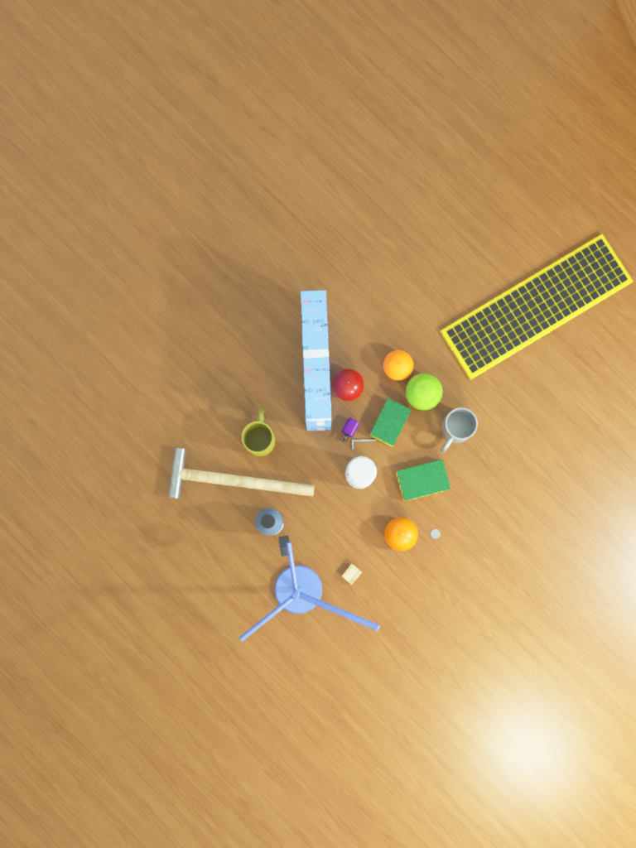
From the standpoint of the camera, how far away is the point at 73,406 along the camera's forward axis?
245.2 cm

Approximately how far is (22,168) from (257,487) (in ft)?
3.015

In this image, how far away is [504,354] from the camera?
244.5 cm

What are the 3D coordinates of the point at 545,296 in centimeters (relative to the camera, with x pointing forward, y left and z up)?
(245.5, -51.4, 28.9)

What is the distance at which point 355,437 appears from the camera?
8.009ft

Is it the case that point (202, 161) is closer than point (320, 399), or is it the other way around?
point (320, 399)

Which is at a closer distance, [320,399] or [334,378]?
[320,399]

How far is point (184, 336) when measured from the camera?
2.467 m

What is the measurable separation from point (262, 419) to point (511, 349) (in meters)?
0.580

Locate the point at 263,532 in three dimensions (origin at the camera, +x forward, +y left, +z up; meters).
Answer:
(2.329, 0.116, -0.234)

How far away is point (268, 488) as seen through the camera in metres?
2.407

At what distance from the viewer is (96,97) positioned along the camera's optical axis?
2.527 m

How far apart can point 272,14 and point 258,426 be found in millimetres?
973

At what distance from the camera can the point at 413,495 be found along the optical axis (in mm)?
2395

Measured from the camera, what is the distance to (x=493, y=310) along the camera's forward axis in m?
2.453

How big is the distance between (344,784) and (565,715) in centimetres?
50.6
